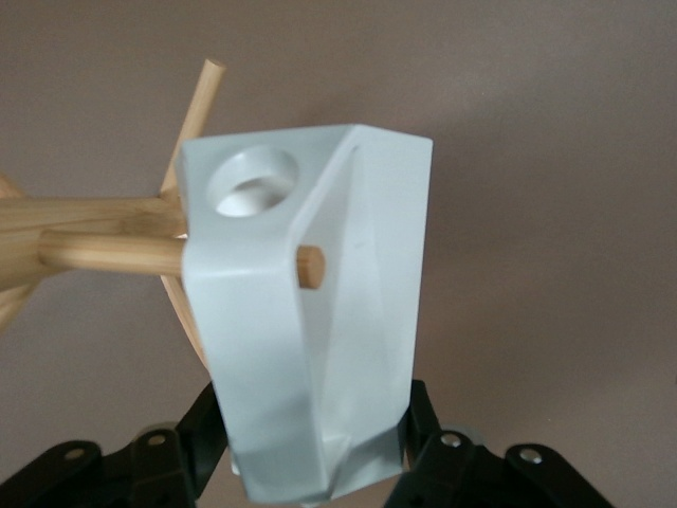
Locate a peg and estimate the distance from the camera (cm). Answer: (x=117, y=254), 10.0 centimetres
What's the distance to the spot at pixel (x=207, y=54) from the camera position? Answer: Looks like 33.9 centimetres.
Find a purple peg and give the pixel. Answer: I can't spot any purple peg.
